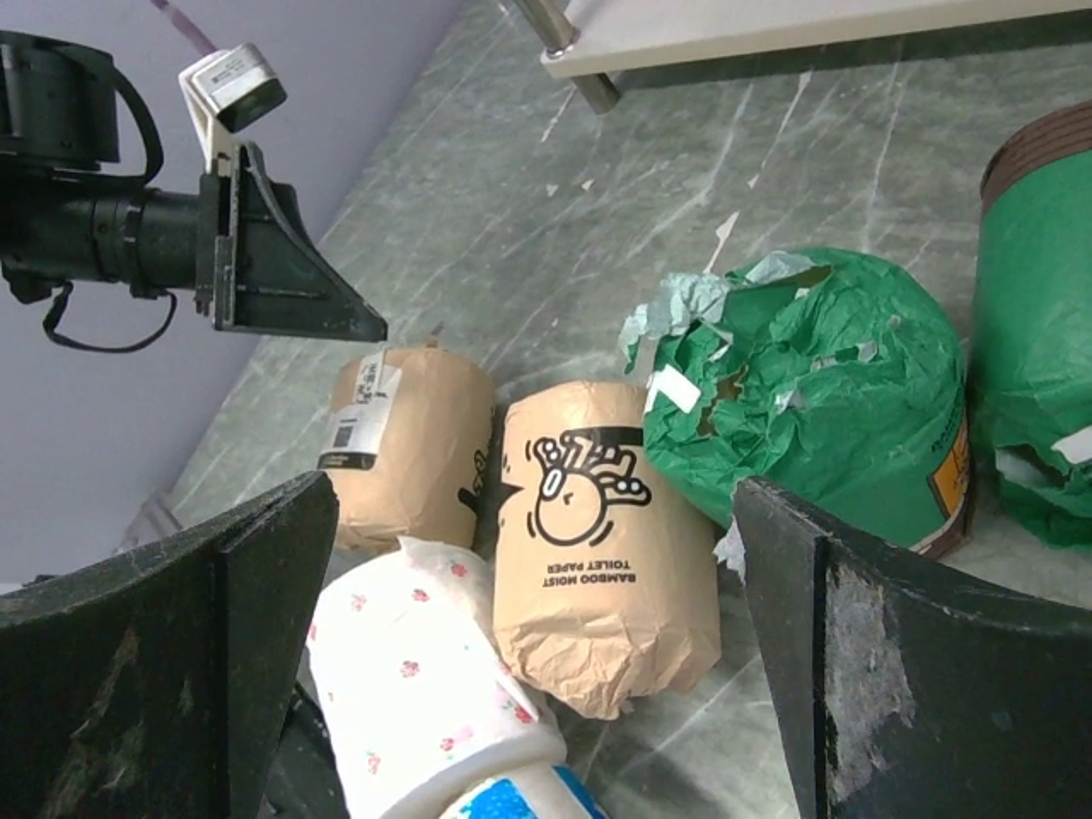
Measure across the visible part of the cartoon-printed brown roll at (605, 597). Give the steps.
Actual size ≈ 14.7 cm
Opposite edges: (591, 381), (614, 718)
Apparent size = √((614 − 591)² + (718 − 381)²) = 338 px
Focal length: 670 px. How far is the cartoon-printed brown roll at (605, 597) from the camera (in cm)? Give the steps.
Distance from the camera = focal length × actual size ÷ apparent size = 670 × 14.7 ÷ 338 = 29.1 cm
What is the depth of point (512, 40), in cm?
69.9
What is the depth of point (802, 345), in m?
0.235
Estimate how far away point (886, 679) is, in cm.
8.5
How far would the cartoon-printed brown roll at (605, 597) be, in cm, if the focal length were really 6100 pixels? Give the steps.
Distance from the camera = focal length × actual size ÷ apparent size = 6100 × 14.7 ÷ 338 = 265.3 cm
